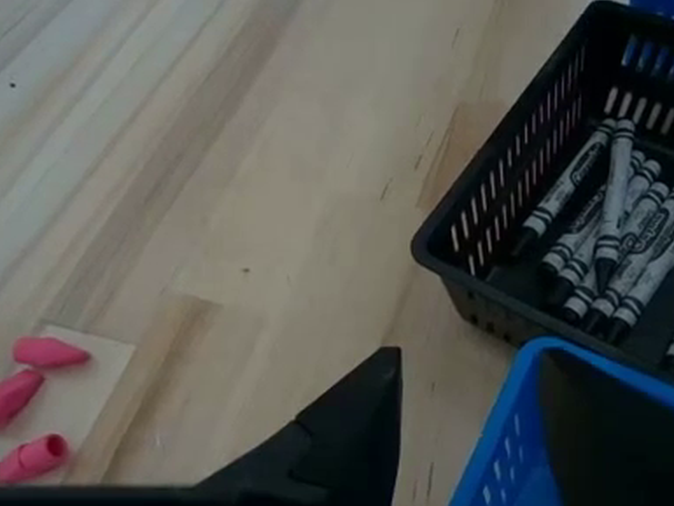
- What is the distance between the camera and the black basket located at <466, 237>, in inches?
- Roughly 7.7 inches
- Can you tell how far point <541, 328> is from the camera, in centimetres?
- Roughly 15.7 centimetres
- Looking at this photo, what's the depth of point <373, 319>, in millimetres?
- Roughly 224 millimetres
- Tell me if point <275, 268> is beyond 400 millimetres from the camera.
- No
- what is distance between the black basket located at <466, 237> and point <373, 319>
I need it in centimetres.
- Roughly 5.2 centimetres
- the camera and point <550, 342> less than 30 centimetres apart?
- Yes
